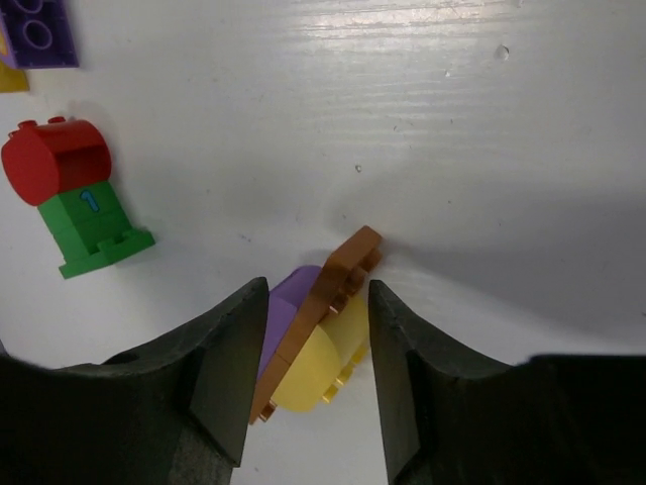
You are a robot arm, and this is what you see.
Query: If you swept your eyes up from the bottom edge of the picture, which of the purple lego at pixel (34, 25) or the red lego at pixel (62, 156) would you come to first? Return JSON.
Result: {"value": "the red lego"}
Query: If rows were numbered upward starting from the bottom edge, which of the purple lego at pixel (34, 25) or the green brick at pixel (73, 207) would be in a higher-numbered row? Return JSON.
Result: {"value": "the purple lego"}
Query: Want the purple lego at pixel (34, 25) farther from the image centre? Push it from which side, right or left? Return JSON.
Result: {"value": "right"}
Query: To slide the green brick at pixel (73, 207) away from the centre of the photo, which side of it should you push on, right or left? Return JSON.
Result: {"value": "right"}
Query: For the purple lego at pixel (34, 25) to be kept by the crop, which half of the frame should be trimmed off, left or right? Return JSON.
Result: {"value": "right"}
